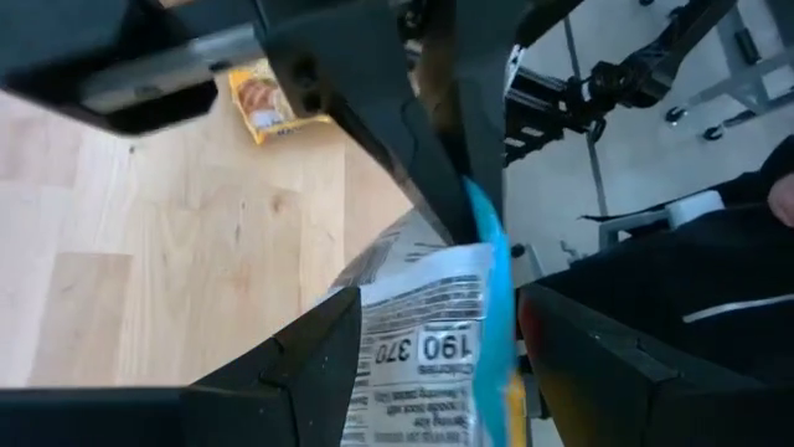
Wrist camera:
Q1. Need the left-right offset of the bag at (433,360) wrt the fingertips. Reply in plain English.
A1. Approximately 0.2 cm to the left.

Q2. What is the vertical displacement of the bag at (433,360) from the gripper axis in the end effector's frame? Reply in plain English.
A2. The bag at (433,360) is 0.9 cm down.

